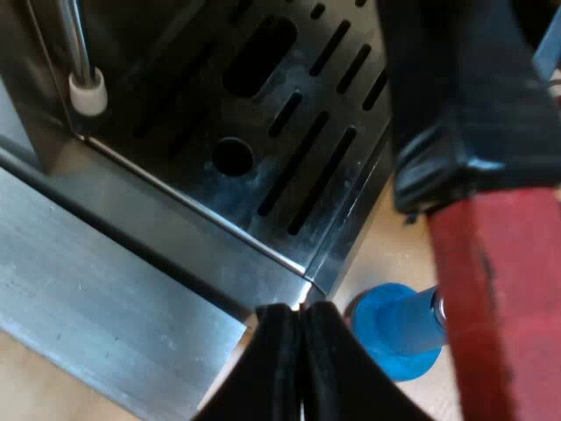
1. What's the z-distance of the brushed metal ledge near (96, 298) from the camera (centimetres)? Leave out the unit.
20.9
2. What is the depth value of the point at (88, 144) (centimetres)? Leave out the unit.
22.7
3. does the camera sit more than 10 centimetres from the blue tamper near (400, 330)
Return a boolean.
true
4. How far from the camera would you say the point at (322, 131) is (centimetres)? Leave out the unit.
25.6
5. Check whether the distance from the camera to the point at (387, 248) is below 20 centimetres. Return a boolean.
false
